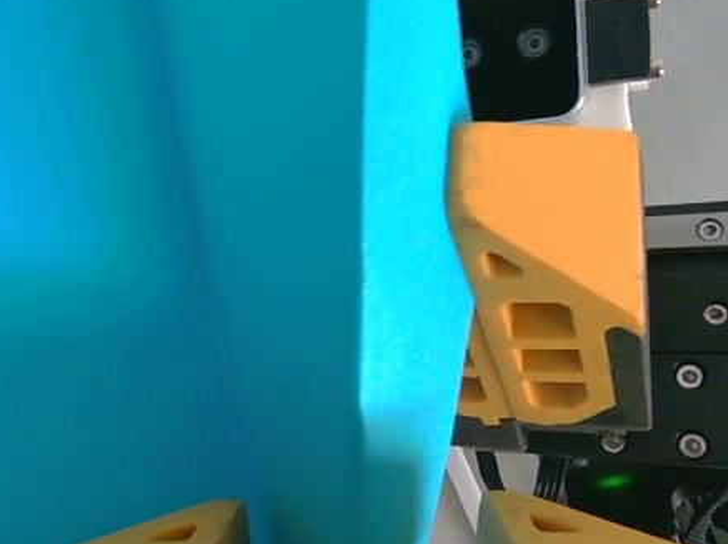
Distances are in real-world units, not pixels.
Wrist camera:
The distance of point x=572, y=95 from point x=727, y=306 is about 2.6 inches.
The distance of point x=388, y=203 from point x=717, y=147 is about 26.9 inches.
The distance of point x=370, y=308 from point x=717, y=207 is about 4.6 inches.
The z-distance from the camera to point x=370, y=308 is 3.4 inches.
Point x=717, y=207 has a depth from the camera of 6.4 inches.
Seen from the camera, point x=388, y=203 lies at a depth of 3.4 inches.
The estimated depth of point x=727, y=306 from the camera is 5.8 inches.
